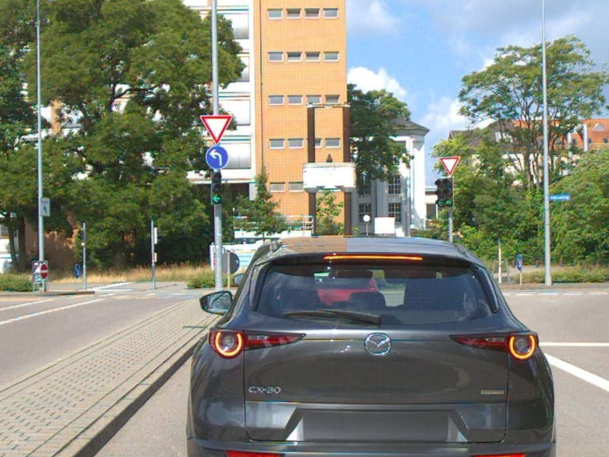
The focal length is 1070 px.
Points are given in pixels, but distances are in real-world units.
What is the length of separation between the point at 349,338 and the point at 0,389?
6.81m

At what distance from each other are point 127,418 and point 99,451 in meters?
1.39

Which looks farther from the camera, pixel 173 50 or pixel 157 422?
pixel 173 50

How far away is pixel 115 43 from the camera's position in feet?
218

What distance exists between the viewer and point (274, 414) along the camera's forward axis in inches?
186

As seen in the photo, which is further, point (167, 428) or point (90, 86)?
point (90, 86)

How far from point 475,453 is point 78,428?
4243 millimetres

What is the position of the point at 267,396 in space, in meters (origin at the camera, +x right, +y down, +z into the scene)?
(-0.16, 0.71, 4.77)

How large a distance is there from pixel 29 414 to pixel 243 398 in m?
4.42

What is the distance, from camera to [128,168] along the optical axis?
222 feet

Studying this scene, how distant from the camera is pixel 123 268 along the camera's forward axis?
7110 centimetres

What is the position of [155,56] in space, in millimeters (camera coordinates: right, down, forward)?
(-9140, -10127, 66344)

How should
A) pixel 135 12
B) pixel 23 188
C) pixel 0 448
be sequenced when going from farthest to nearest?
pixel 135 12 → pixel 23 188 → pixel 0 448

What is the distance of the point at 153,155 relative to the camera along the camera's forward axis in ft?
252

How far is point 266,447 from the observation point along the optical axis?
4.66 m

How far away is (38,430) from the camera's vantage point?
7969 millimetres

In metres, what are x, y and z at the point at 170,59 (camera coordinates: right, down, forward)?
(-8.31, -9.97, 66.67)

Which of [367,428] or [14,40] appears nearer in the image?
[367,428]

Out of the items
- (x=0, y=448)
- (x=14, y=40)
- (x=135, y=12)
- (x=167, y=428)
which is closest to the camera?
(x=0, y=448)

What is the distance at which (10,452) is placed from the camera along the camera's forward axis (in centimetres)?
722

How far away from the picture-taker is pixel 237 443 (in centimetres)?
472

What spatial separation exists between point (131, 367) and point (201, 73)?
5778 centimetres

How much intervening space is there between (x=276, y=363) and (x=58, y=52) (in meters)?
63.9
